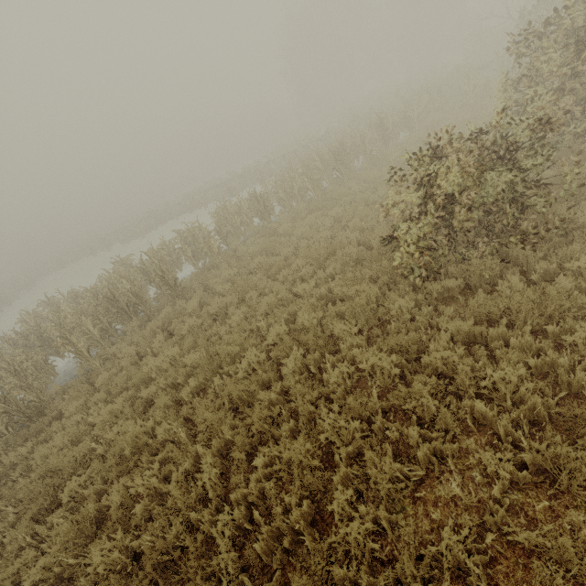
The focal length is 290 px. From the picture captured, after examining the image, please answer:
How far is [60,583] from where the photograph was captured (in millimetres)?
4293

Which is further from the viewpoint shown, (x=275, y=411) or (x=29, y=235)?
(x=29, y=235)

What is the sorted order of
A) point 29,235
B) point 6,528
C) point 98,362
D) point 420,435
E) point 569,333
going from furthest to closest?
1. point 29,235
2. point 98,362
3. point 6,528
4. point 569,333
5. point 420,435

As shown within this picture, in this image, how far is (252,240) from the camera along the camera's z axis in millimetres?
12758

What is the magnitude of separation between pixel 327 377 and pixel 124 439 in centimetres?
379

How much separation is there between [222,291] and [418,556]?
7.75 metres

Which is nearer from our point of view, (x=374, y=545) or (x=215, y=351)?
(x=374, y=545)

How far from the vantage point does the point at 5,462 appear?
653 centimetres

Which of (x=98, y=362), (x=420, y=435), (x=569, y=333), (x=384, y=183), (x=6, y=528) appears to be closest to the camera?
(x=420, y=435)

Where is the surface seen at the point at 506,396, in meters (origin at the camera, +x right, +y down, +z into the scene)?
(2.68, 1.30, 3.67)

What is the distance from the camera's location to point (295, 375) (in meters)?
5.34

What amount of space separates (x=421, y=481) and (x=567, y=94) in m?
8.96

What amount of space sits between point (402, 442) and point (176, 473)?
3.44 metres

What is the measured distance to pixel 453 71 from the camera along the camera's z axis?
20.7 m

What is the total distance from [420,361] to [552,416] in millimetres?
1709

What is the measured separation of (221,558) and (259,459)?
3.92ft

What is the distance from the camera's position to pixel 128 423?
578cm

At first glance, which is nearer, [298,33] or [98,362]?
[98,362]

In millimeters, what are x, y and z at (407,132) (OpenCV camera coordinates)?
(7206, -10078, 18375)

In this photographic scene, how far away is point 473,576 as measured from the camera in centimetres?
267

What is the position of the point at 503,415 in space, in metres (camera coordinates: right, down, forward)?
(2.36, 1.37, 3.29)

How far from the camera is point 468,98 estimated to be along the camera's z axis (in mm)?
15977
